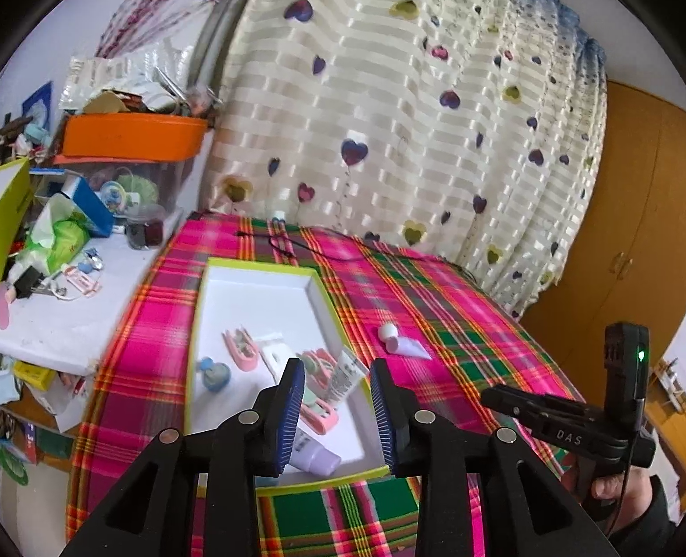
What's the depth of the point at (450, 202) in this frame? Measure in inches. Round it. 29 in.
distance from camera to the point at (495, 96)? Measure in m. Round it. 0.61 m.
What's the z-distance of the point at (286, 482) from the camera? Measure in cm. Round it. 15 cm.
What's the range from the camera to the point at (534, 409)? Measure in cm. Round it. 15 cm.
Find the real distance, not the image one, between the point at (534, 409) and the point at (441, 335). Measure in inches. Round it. 10 in.
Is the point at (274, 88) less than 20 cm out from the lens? No.
